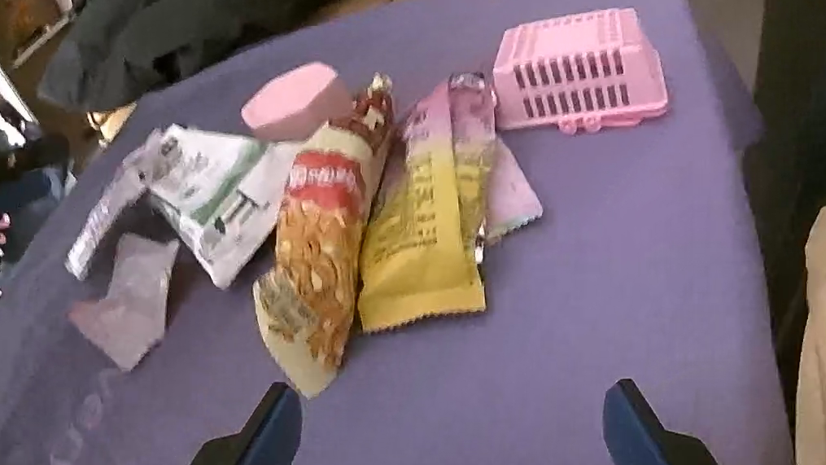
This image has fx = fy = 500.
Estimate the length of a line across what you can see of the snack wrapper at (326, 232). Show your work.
Real size ≈ 3.1 cm
Endpoints: (278, 223), (361, 240)
Size in the image = √((361 − 278)² + (240 − 223)²) = 85 px
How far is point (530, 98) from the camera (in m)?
0.221
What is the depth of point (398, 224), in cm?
18.5
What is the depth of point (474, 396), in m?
0.154
